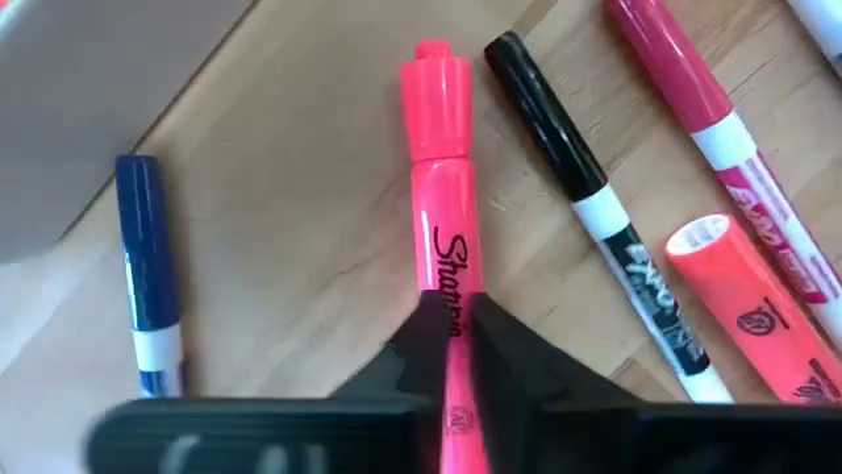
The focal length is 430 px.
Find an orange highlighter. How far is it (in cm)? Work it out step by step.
Pixel: (743, 303)
Edge pixels: (732, 338), (788, 293)
Size in the image = √((788 − 732)² + (338 − 293)²) = 72 px
Real size ≈ 1.8 cm
Depth = focal length × real size / size in the image = 430 × 1.8 / 72 = 10.8 cm
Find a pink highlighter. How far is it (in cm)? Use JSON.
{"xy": [444, 173], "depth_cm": 10.1}
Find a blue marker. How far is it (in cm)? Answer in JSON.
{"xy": [146, 265], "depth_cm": 10.9}
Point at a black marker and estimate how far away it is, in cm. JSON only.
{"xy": [592, 198], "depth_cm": 11.0}
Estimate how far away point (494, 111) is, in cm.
11.3
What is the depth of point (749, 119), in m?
0.115
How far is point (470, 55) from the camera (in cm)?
11.1
